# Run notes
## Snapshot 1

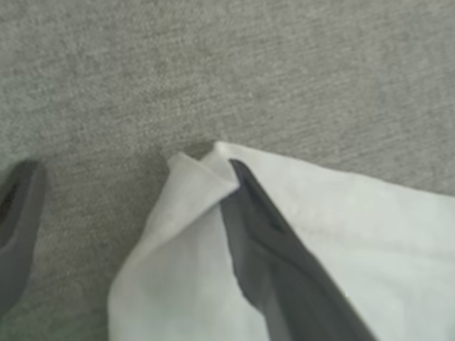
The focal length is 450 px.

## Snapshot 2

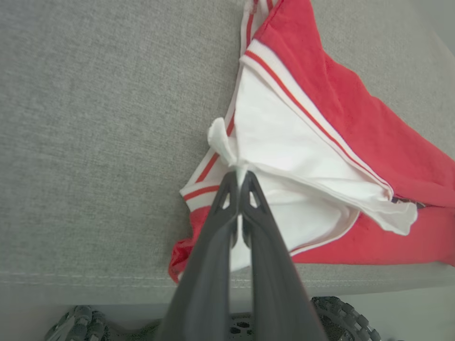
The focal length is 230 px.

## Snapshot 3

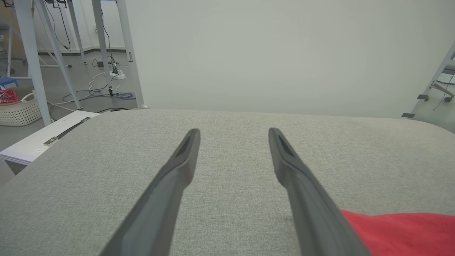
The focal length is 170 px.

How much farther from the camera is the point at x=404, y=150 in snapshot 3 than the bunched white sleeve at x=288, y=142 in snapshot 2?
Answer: 19.9 cm
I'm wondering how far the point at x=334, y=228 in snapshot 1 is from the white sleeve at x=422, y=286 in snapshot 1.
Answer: 3.4 cm
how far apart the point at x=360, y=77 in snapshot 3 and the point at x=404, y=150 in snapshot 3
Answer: 40.5 cm
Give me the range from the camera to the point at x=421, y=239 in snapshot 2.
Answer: 26.7 cm
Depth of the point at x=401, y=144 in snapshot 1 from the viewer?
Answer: 13.1 cm
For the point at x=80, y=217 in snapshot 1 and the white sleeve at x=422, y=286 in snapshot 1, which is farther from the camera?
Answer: the white sleeve at x=422, y=286 in snapshot 1
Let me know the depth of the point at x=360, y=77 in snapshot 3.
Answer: 65.7 cm
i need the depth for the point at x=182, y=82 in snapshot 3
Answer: 67.6 cm
